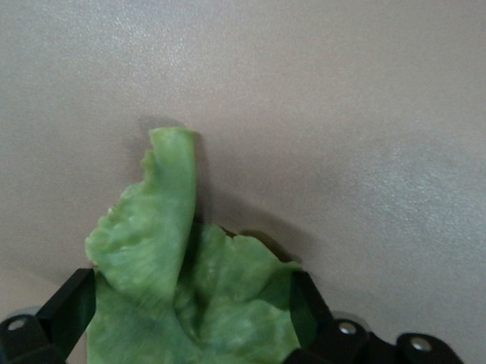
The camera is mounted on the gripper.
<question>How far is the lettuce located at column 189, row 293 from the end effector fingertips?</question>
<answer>~2 cm</answer>
